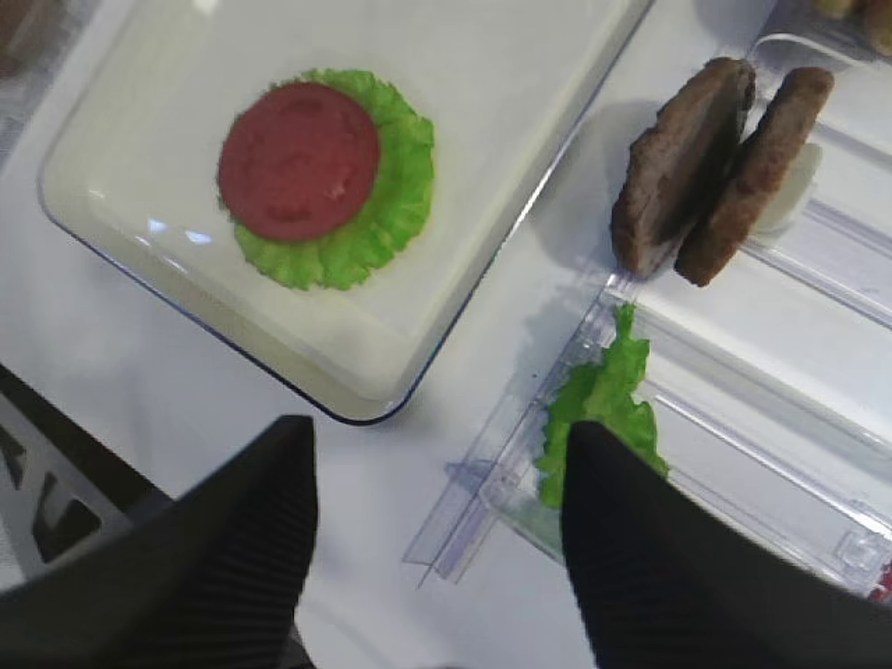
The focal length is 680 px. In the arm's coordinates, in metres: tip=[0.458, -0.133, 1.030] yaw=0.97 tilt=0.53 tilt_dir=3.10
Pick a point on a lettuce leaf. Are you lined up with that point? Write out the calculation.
Lettuce leaf: at (342, 258)
Going straight down, the gripper lands at: (573, 398)
Offset right in the picture ≈ -0.113 m
Offset up in the picture ≈ 0.068 m
Picture right, in the arm's axes = (cos(yaw), sin(yaw)) = (cos(0.97), sin(0.97)) = (0.565, 0.825)
Picture up, in the arm's axes = (-sin(yaw), cos(yaw)) = (-0.825, 0.565)
Move = offset right × picture right + offset up × picture up = -0.113 × (0.565, 0.825) + 0.068 × (-0.825, 0.565) = (-0.120, -0.055) m
New position = tip + move = (0.458, -0.133) + (-0.120, -0.055) = (0.338, -0.188) m
Length of the move = √((-0.120)² + (-0.055)²) = 0.132 m
Lined up (within 0.02 m)? 0.132 ≥ 0.02, so no
